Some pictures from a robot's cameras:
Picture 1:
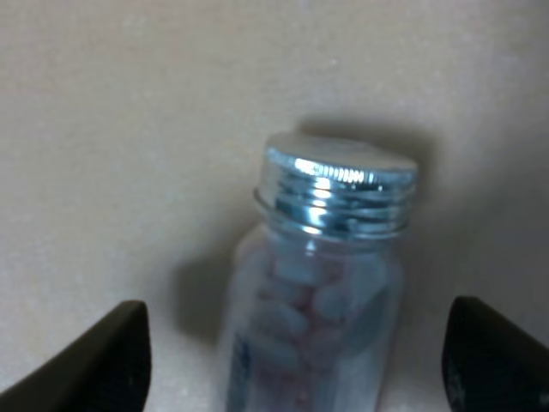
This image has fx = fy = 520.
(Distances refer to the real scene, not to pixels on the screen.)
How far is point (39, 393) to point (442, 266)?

Somewhere around 8.0 centimeters.

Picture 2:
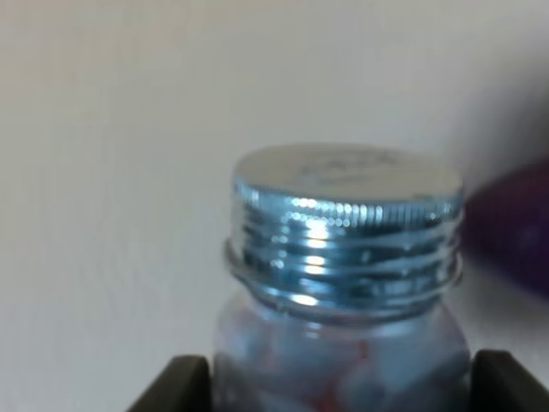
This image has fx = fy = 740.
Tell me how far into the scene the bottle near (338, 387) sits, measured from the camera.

Depth: 9.4 centimeters.

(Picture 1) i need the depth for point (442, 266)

Looks like 11.2 centimeters.

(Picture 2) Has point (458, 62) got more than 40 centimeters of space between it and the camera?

Nope.

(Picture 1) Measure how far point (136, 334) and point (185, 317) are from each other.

2.3 centimeters

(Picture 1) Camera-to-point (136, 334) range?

It's 10.2 centimeters away.

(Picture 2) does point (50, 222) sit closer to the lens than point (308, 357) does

Nope.

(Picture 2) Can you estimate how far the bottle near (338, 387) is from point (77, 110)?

Close to 14.6 centimeters.

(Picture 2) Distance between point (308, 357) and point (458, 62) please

Approximately 12.0 centimeters.

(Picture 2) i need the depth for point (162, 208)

Approximately 21.5 centimeters.

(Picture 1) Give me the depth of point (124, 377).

The camera is 9.2 centimeters from point (124, 377).

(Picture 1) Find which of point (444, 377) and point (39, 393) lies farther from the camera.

Point (444, 377), I'd say.

